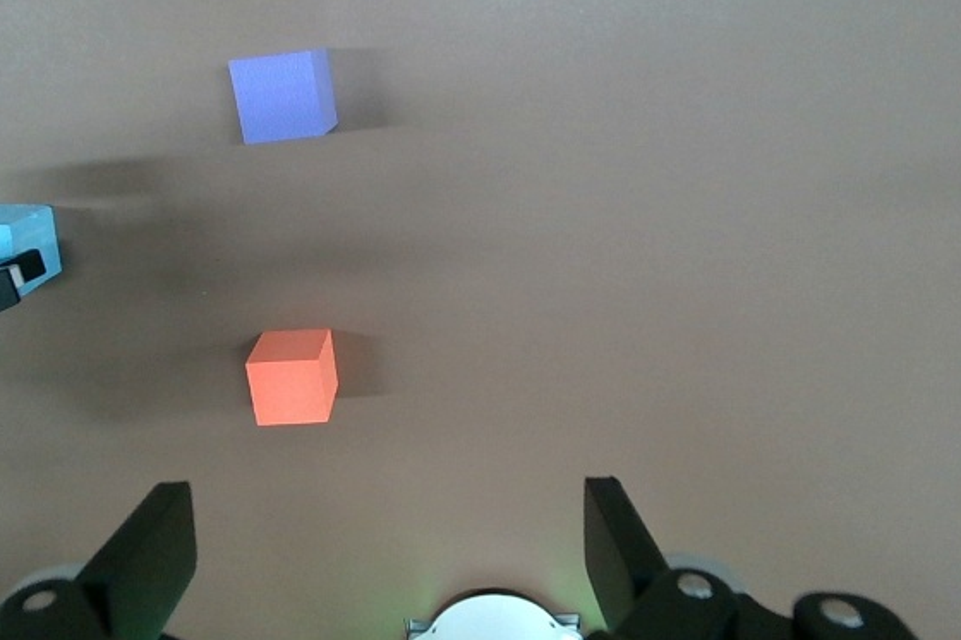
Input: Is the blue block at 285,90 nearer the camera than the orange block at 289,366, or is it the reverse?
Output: blue block
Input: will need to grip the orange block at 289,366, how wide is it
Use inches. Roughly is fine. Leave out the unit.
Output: 3
